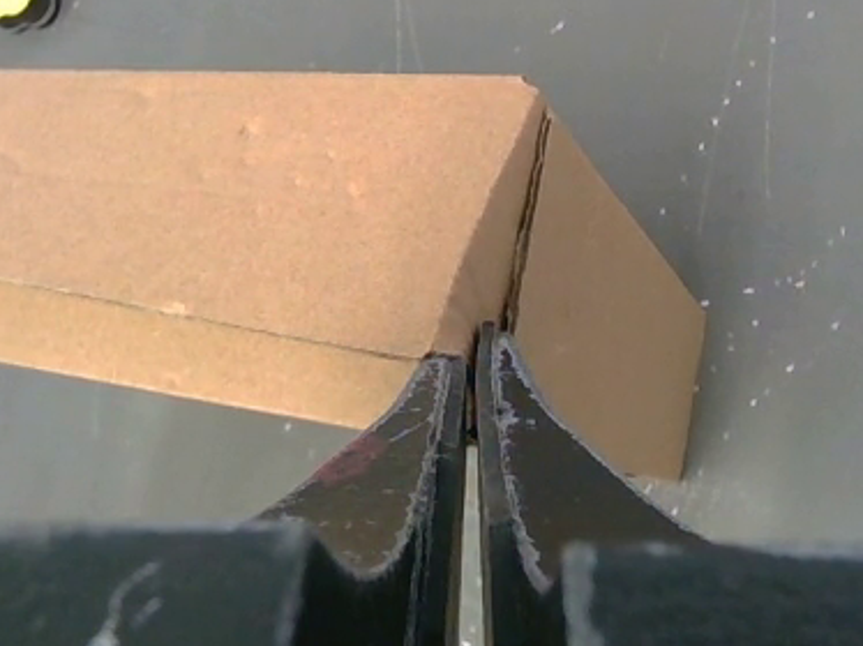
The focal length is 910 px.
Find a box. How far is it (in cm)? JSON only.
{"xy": [259, 243], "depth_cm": 15.8}
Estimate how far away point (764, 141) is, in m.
0.328
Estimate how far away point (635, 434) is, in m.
0.250
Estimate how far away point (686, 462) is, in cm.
31.1
